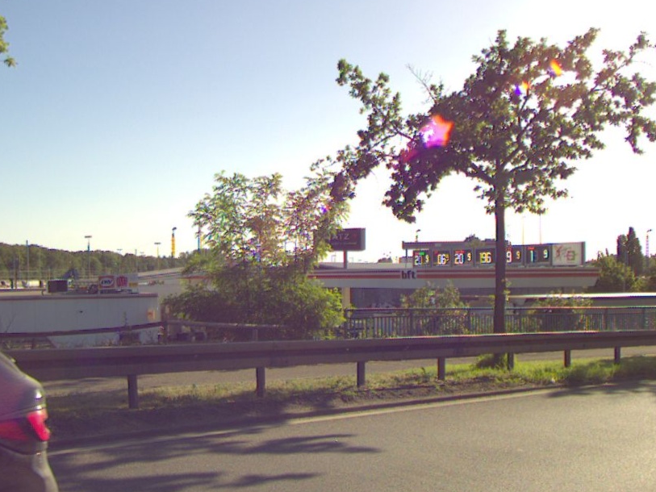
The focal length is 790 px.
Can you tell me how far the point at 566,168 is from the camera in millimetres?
15745

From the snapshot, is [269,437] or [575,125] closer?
[269,437]

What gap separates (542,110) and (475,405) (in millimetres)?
6084

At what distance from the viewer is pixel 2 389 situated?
3018 mm

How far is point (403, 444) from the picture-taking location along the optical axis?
26.1ft

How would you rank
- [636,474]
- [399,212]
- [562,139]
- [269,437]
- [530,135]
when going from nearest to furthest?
[636,474], [269,437], [399,212], [530,135], [562,139]

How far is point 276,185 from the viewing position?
16601 mm

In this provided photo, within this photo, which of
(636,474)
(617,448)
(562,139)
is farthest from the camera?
(562,139)

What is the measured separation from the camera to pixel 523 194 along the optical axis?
15.9 meters

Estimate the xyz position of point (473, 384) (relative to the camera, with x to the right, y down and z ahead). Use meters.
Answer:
(2.13, 2.02, 12.55)

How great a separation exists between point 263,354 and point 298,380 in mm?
1982

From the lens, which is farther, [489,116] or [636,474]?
[489,116]

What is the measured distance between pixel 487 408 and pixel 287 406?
2.75 metres

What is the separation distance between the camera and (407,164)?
1482cm

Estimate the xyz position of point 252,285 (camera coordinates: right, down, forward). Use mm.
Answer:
(-1617, 790, 16783)

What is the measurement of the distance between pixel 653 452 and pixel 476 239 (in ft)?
117

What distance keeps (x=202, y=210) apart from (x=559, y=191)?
22.5ft

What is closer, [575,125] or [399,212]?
[399,212]

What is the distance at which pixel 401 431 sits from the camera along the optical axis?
28.2 feet

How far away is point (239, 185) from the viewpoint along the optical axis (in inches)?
633

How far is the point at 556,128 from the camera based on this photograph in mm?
16616

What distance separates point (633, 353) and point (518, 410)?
10363 mm

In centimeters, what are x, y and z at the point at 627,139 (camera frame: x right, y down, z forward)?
(539, -184, 1612)
